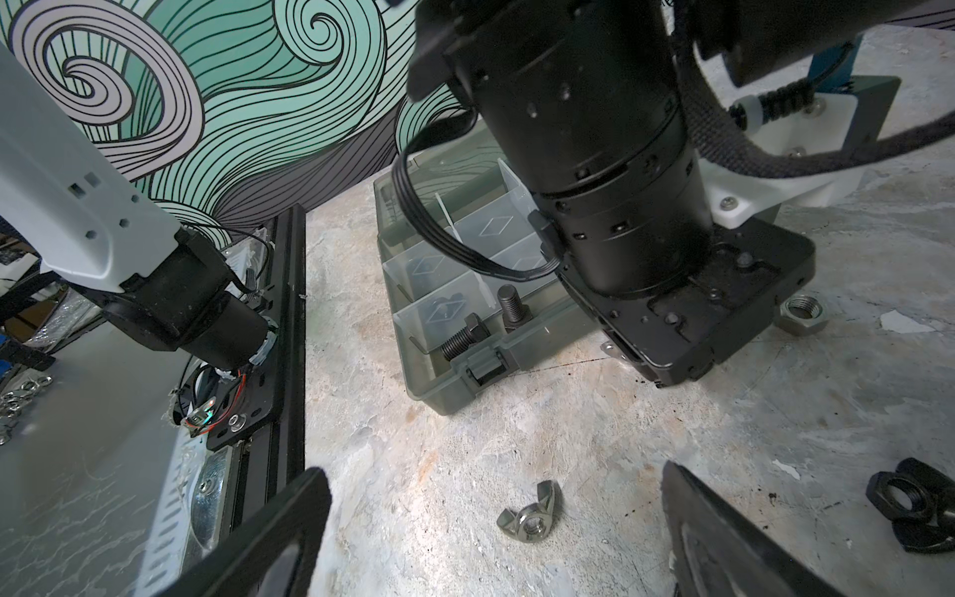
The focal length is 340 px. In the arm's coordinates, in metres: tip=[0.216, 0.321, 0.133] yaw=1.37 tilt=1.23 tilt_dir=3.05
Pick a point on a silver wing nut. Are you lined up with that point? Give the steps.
Silver wing nut: at (530, 519)
Spot straight below the gripper: (556, 551)
Offset right in the image ≈ -0.011 m
Offset up in the image ≈ 0.013 m
Image right, in the arm's axes = (cos(yaw), sin(yaw)) = (cos(1.37), sin(1.37)) = (0.199, 0.980)
Image up, in the arm's axes = (-sin(yaw), cos(yaw)) = (-0.980, 0.199)
Move = offset right × image right + offset up × image up = -0.011 × (0.199, 0.980) + 0.013 × (-0.980, 0.199) = (-0.015, -0.008) m
Target = tip + move = (0.216, 0.321) + (-0.015, -0.008) = (0.201, 0.313) m
Distance to move = √((-0.015)² + (-0.008)²) = 0.017 m
Lined up (within 0.02 m)? 0.017 < 0.02, so yes
